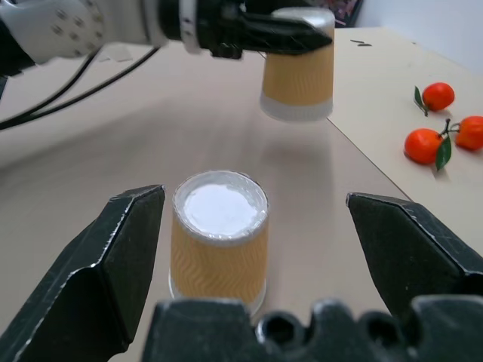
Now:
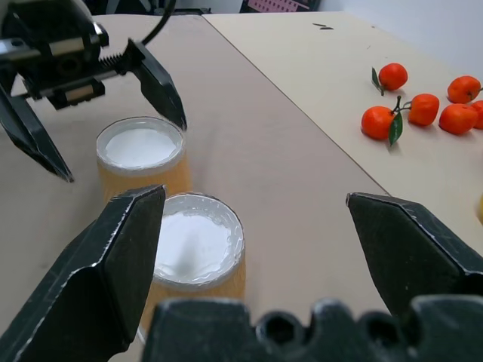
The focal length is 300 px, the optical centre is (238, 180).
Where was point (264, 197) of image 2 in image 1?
[302, 222]
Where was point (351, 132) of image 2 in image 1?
[393, 155]
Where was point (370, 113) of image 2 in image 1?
[415, 136]
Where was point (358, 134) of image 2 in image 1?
[400, 158]
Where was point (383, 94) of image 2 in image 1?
[427, 115]
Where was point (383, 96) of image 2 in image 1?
[426, 116]
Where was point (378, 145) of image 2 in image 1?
[423, 169]
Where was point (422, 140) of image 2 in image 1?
[472, 166]
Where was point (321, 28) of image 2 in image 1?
[358, 44]
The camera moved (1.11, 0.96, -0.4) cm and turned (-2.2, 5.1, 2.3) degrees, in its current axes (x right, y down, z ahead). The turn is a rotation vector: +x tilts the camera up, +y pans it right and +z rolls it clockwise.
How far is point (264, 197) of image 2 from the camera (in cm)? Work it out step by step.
Same point in image 1: (302, 222)
Lens distortion: small
Corrected for the turn = (302, 222) rotated by (2.2, -5.1, -2.3) degrees = (276, 208)
Disparity in x = 276 - 264 = 12 px
Pixels from centre = 276 - 238 = 38 px
Depth = (focal length · move right - pixels from centre · move ahead) / disparity = (300 · 1.11 - 38 · (-0.4)) / 12 = (333 - (-15.2)) / 12 = 348.2 / 12 = 29.0 cm
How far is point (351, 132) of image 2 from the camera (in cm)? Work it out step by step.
Same point in image 1: (393, 155)
Lens distortion: small
Corrected for the turn = (393, 155) rotated by (2.2, -5.1, -2.3) degrees = (360, 139)
Disparity in x = 360 - 351 = 9 px, too small to triangulate
Depth ≈ 38.3 cm
